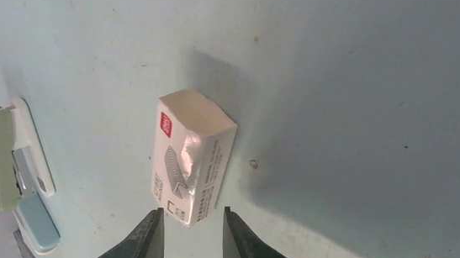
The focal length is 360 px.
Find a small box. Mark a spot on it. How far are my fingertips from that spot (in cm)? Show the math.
Where the fingertips would meet: pixel (192, 217), depth ~ 14.9 cm
Small box: pixel (194, 137), depth ~ 13.2 cm
Forward = object depth - fingertip depth = 13.2 - 14.9 = -1.7 cm
Right of the fingertips ~ 0.1 cm
Down from the fingertips ~ -3.1 cm
Total distance = sqrt(forward**2 + right**2 + down**2) = sqrt((-1.7)**2 + 0.1**2 + (-3.1)**2) = 3.5 cm
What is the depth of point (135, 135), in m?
0.206
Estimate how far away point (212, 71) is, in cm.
14.0
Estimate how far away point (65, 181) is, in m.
0.344
